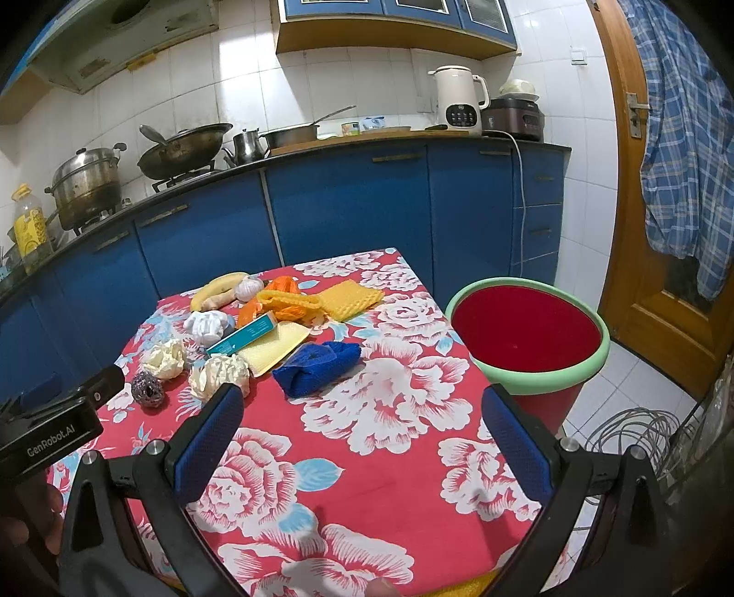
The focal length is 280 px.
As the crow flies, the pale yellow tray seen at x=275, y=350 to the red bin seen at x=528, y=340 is 42.6 cm.
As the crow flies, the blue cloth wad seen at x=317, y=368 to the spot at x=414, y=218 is 66.9 cm.
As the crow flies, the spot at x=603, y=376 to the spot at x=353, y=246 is 104.5 cm.
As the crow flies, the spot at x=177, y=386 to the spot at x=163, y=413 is 4.7 cm.
